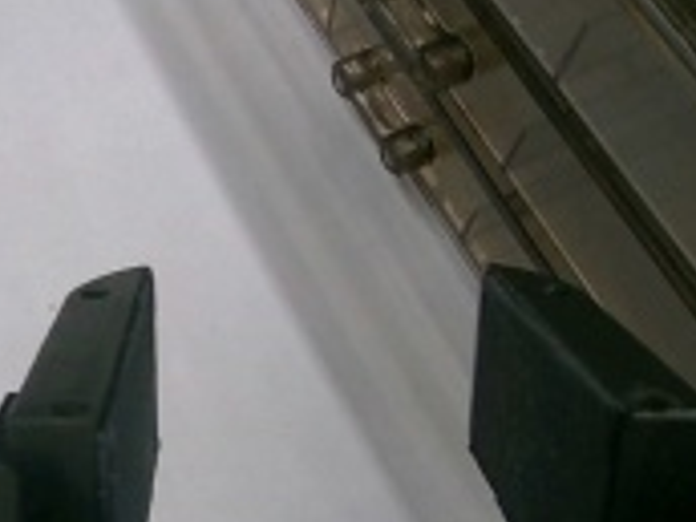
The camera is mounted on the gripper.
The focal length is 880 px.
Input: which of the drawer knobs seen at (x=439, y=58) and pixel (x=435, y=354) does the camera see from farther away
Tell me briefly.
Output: Pixel (x=435, y=354) is deeper.
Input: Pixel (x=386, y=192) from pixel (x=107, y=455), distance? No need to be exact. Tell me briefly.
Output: approx 174mm
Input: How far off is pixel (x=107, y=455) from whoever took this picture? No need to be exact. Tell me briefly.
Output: Depth: 71mm.
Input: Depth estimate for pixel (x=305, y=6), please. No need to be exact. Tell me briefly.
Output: About 255mm from the camera.
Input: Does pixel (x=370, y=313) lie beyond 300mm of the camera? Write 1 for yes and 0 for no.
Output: 0
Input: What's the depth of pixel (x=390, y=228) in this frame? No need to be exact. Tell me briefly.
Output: Around 235mm.
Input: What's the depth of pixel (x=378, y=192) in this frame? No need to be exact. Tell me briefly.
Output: Depth: 239mm.
